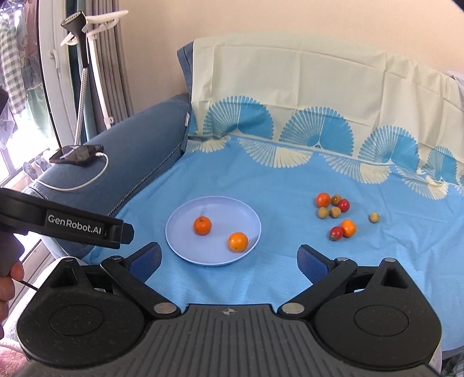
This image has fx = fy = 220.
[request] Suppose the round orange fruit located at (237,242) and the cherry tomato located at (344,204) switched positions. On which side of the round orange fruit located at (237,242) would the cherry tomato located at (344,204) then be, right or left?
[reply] left
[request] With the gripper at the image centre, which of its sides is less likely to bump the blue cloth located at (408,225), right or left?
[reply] left
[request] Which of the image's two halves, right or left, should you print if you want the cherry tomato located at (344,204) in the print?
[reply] right
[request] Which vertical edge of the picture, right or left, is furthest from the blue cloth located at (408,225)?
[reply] left
